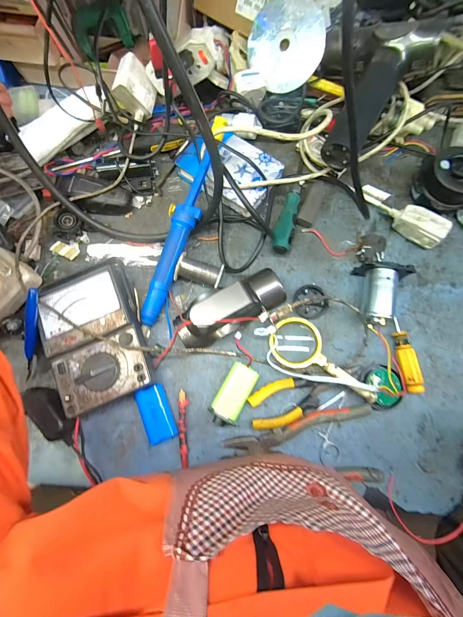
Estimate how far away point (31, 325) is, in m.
0.341
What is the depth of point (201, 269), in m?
0.383
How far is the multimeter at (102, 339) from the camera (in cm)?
36.7
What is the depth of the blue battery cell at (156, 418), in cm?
36.0
